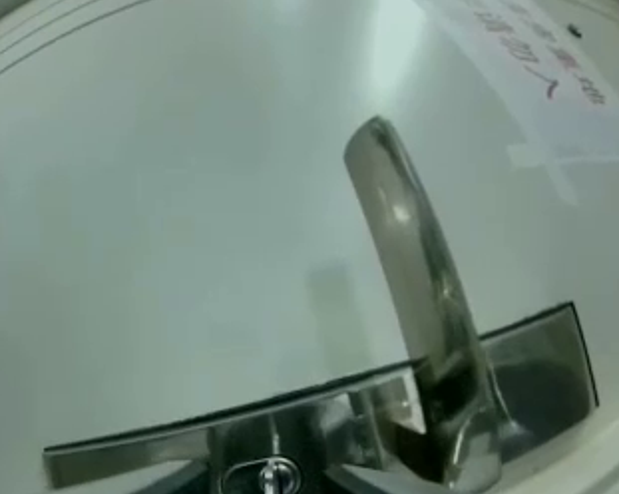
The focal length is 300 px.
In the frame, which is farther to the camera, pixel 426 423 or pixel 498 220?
pixel 498 220

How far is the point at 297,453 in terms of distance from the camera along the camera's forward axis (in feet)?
0.372

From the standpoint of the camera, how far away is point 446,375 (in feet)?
0.277

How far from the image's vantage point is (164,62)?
226 mm

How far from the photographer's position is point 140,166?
182mm

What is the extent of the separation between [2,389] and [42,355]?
0.044 meters

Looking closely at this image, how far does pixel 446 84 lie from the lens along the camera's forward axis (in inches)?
8.80

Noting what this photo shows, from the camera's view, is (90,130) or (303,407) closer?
(303,407)

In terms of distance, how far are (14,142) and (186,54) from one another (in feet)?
0.567

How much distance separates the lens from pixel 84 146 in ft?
0.623

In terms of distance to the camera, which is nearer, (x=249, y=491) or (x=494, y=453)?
(x=494, y=453)

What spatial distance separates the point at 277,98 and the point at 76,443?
25.3 centimetres

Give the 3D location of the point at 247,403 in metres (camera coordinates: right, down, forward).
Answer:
(-0.029, 0.075, 0.129)

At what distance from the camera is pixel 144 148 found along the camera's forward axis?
0.188 meters

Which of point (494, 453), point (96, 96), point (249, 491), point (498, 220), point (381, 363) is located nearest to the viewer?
point (494, 453)

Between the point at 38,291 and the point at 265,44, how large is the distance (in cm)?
25.3

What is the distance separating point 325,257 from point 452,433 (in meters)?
0.104

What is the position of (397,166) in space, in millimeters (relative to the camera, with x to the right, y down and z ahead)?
(30, -28, 105)

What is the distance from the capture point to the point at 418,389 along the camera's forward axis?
0.303 feet

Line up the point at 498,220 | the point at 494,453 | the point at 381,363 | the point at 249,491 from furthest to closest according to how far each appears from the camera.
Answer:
the point at 498,220
the point at 381,363
the point at 249,491
the point at 494,453

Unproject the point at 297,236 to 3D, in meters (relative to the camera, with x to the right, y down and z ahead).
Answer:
(-0.006, -0.006, 0.166)

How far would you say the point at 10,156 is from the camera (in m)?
0.190

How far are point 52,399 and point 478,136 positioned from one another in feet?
1.066
